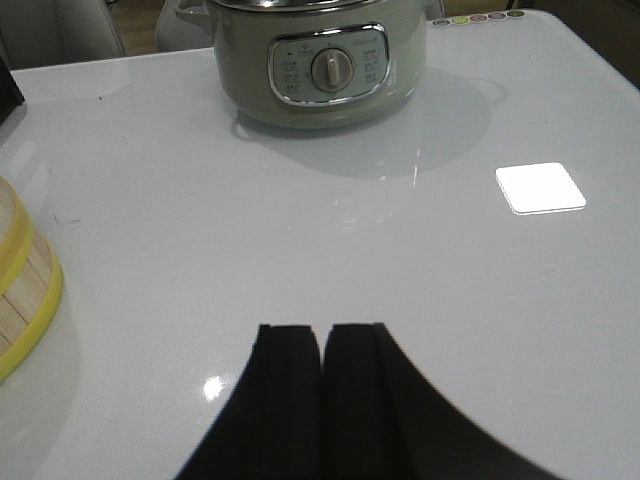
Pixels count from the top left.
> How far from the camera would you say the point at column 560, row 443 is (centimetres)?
28.5 centimetres
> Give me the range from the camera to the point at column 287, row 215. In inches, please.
17.7 inches
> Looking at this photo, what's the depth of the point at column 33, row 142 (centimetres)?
59.8 centimetres
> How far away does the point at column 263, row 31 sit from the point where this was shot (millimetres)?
467 millimetres
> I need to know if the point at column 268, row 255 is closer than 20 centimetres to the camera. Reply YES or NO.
NO
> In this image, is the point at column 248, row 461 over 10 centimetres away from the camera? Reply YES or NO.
NO
